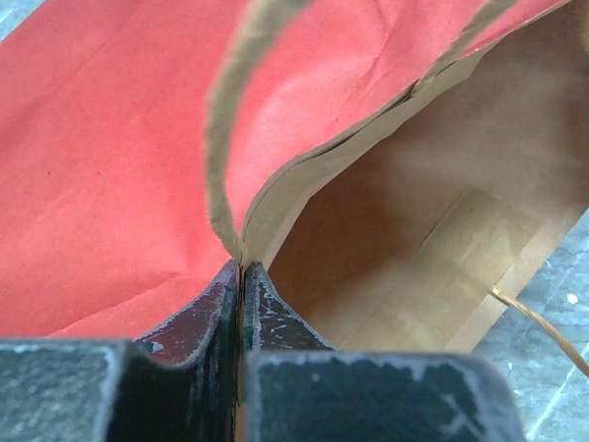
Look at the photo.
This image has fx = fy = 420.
depth of the spot at pixel x=137, y=175
11.7in
Give me the depth of the spot at pixel x=91, y=126.
12.0in
Given 8in, is the spot at pixel x=159, y=39 nearer the camera than that? Answer yes or no.
no
Camera-to-spot at pixel x=130, y=313 range?
10.8in
Can you tell how far the spot at pixel x=118, y=36 is from the camera?
12.3in
The spot at pixel x=24, y=269 is how far from the camera?
11.1in
Checking: how far is the spot at pixel x=91, y=126 from the spot at pixel x=118, y=36?
2.9in
For this image, determine the depth of the spot at pixel x=56, y=104.
12.1in
